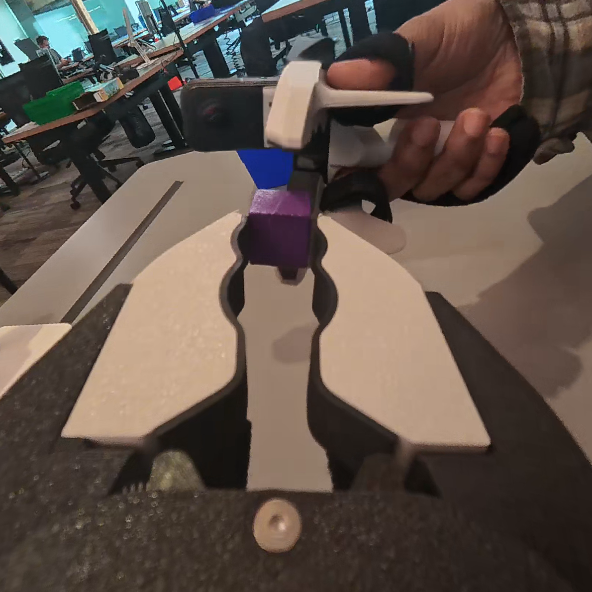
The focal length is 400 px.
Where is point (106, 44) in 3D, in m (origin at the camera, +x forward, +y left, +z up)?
(4.311, 2.229, 2.986)

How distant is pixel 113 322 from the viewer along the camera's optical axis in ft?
0.272

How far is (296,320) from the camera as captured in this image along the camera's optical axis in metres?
0.364

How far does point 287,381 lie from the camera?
1.049 ft

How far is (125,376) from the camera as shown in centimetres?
7.3

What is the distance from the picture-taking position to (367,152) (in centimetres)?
20.7

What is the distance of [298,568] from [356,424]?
25 mm

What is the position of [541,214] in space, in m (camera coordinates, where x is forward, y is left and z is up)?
(0.361, -0.220, 0.077)

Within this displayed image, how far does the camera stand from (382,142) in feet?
0.689

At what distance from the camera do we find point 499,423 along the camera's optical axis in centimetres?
7.0

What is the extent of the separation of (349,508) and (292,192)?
104 mm

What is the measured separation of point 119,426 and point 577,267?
0.345 m

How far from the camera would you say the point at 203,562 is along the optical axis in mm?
50

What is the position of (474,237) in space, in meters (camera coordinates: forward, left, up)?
(0.367, -0.163, 0.057)

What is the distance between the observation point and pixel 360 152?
205 mm
